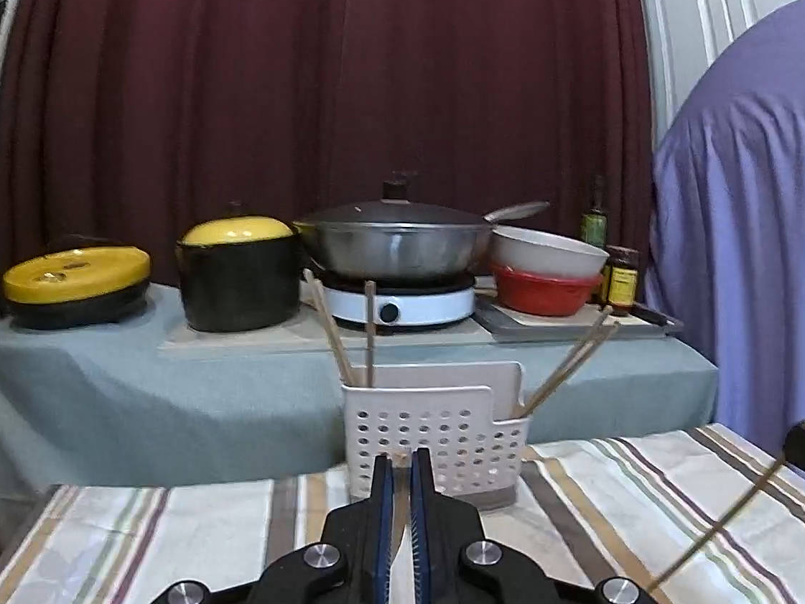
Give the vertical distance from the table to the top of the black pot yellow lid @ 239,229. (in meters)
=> About 0.289 metres.
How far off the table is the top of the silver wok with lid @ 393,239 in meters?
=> About 0.316 metres.
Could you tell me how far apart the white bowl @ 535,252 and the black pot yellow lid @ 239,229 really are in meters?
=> About 0.465 metres.
